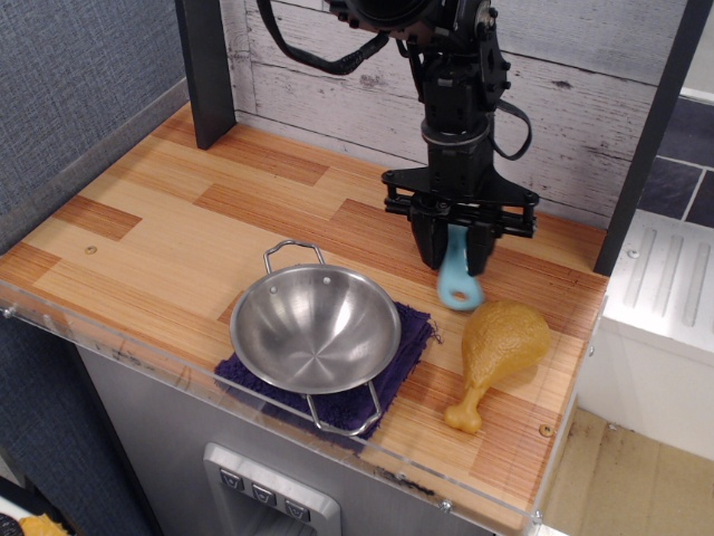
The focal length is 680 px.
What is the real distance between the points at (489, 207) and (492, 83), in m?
0.085
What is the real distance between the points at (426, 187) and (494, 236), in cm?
5.4
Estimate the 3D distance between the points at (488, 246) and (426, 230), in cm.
4.2
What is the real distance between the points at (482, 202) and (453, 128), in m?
0.054
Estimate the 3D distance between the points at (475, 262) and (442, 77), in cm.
13.2
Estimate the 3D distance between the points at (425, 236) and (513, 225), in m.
0.060
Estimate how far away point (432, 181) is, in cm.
42.5
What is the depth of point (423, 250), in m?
0.468
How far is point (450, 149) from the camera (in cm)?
39.2
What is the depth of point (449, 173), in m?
0.415
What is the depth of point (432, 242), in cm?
46.6
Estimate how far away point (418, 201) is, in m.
0.449
